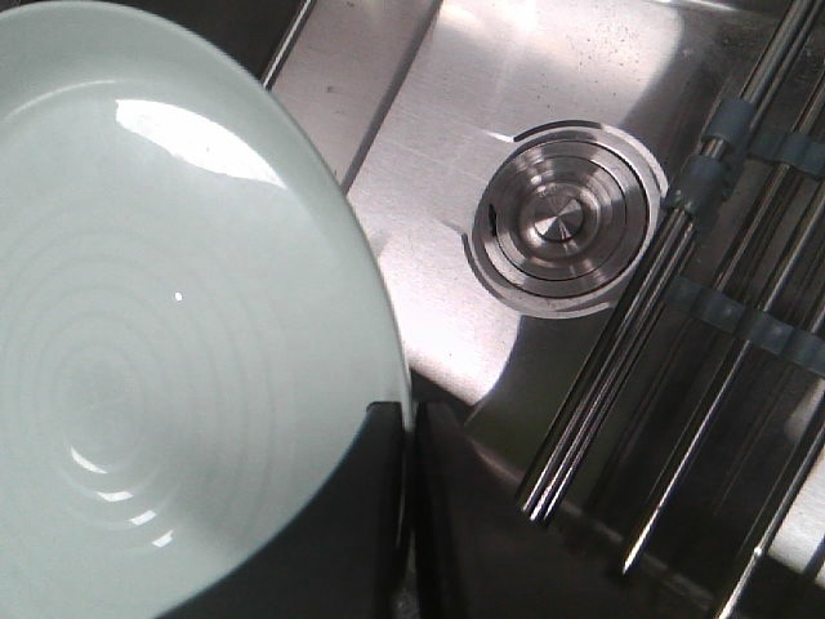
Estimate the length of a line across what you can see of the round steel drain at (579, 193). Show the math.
Actual size ≈ 13.1 cm
Edge pixels: (514, 306), (617, 129)
Size in pixels = √((617 - 514)² + (306 - 129)²) = 205 px
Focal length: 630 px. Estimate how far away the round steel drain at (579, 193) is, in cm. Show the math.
Distance from the camera = focal length · actual size / size in pixels = 630 · 13.1 / 205 = 40.3 cm
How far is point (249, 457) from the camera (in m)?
0.140
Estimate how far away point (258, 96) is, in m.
0.121
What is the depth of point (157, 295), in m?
0.146
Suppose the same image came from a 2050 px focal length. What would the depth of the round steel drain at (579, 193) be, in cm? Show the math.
Distance from the camera = focal length · actual size / size in pixels = 2050 · 13.1 / 205 = 131.0 cm
